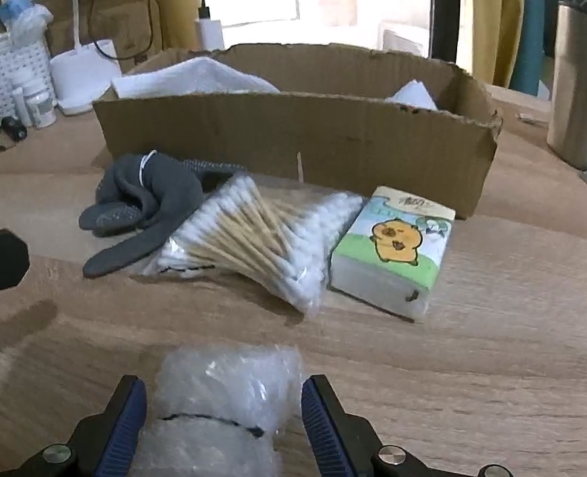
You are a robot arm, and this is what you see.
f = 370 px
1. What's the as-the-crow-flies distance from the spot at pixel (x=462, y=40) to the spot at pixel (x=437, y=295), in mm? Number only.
1263
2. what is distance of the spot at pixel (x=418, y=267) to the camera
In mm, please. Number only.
153
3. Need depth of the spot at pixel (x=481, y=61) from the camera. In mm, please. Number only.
817
